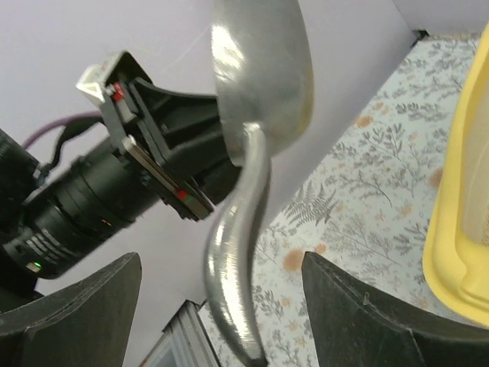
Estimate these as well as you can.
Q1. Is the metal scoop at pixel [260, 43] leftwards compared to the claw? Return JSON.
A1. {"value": false}

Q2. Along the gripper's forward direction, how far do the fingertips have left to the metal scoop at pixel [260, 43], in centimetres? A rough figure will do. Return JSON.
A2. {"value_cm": 6}

